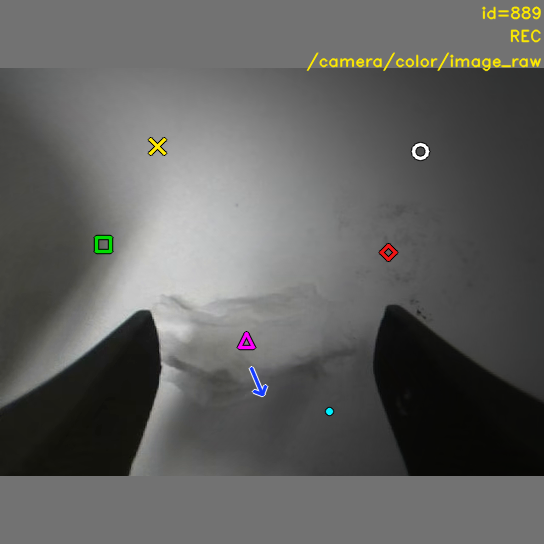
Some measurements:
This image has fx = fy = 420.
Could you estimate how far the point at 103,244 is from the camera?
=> ~16.4 centimetres.
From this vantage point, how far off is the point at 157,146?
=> ~16.6 centimetres.
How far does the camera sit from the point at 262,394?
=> ~16.2 centimetres.
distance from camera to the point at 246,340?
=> ~16.0 centimetres.
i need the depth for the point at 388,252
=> ~16.6 centimetres.
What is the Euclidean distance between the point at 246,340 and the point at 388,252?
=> ~6.5 centimetres.
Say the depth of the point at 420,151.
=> ~16.8 centimetres.
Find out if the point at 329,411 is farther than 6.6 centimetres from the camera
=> Yes.
